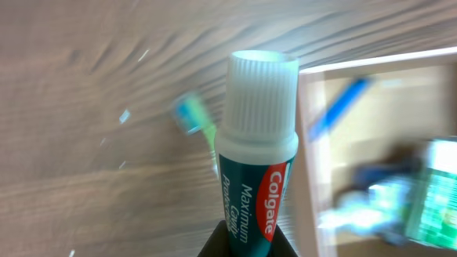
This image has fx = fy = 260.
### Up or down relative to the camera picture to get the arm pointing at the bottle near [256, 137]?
up

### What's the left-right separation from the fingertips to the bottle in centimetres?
right 0.2

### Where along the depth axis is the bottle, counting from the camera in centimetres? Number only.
5.8

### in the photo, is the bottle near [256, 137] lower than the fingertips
no

